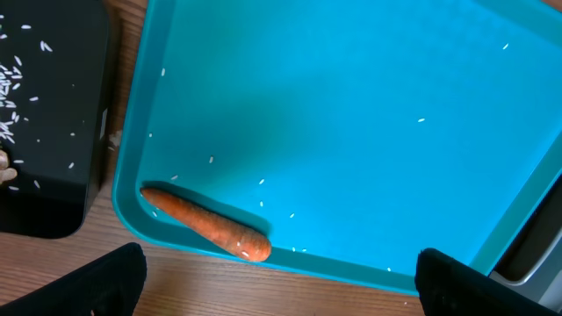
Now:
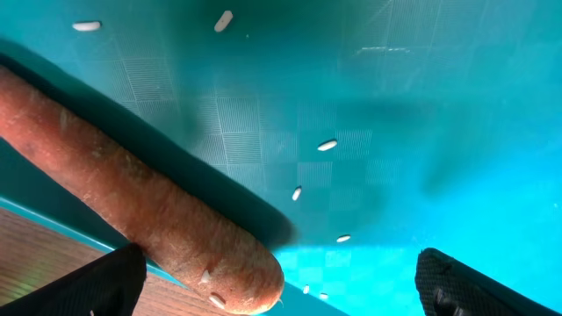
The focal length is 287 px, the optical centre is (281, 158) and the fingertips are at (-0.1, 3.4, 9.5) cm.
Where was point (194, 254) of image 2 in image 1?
[232, 236]
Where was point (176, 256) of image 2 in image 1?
[226, 238]
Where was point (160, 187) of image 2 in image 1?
[214, 216]
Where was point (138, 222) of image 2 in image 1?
[210, 229]
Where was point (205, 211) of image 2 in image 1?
[231, 222]
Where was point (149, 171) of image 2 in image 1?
[209, 211]
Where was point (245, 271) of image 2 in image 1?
[252, 240]
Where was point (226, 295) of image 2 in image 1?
[248, 250]
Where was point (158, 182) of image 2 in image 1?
[213, 214]
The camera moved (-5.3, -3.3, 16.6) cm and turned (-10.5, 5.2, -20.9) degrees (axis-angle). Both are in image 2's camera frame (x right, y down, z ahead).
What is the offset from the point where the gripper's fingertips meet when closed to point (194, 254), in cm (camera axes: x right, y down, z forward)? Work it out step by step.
Match in image 1: (232, 236)
Lens distortion: small
Without the rotation = (232, 236) rotated by (10.5, -5.2, 20.9) degrees = (192, 157)
Shift in y = 157 − 254 = -97 px
Pixels from centre = 157 − 158 = -1 px
Depth = (focal length × move down − pixels from centre × move ahead) ÷ shift = (287 × (-3.3) − (-1) × 16.6) ÷ (-97) = (-947.1 − (-16.6)) ÷ (-97) = -930.5 ÷ (-97) = 9.6 cm
Right of the camera = (x − centre x) × depth ÷ focal length = (194 − 281) × 9.6 ÷ 287 = -2.9 cm
Down from the camera = (y − centre y) × depth ÷ focal length = (254 − 158) × 9.6 ÷ 287 = 3.2 cm
Offset = (right, down, depth) − fingertips = (-2.9, 3.2, 9.6) − (-0.1, 3.4, 9.5) = (-2.8, -0.2, 0.1) cm
Between the fingers? maybe
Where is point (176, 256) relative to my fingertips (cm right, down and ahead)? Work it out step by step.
Match in image 1: (226, 238)
Lens distortion: small
Without the rotation = (226, 238) rotated by (10.5, -5.2, 20.9) degrees = (185, 157)
Shift in y = 157 − 256 = -99 px
Pixels from centre = 157 − 158 = -1 px
Depth = (focal length × move down − pixels from centre × move ahead) ÷ shift = (287 × (-3.3) − (-1) × 16.6) ÷ (-99) = (-947.1 − (-16.6)) ÷ (-99) = -930.5 ÷ (-99) = 9.4 cm
Right of the camera = (x − centre x) × depth ÷ focal length = (176 − 281) × 9.4 ÷ 287 = -3.4 cm
Down from the camera = (y − centre y) × depth ÷ focal length = (256 − 158) × 9.4 ÷ 287 = 3.2 cm
Offset = (right, down, depth) − fingertips = (-3.4, 3.2, 9.4) − (-0.1, 3.4, 9.5) = (-3.3, -0.2, -0.1) cm
Between the fingers? maybe
